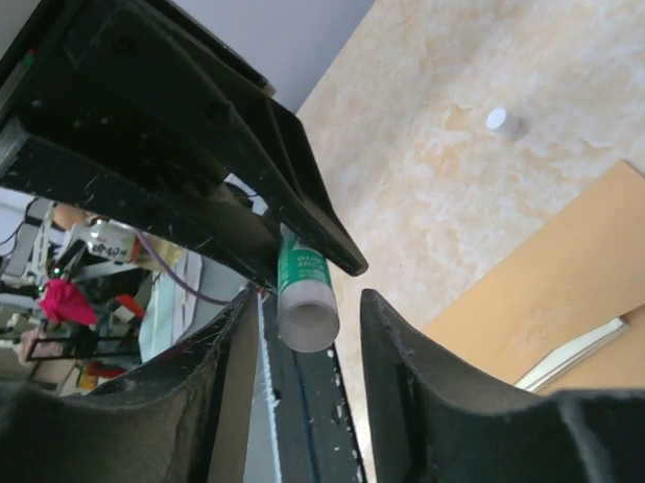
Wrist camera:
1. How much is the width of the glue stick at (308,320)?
In reality, the glue stick at (308,320) is 1.7cm wide.
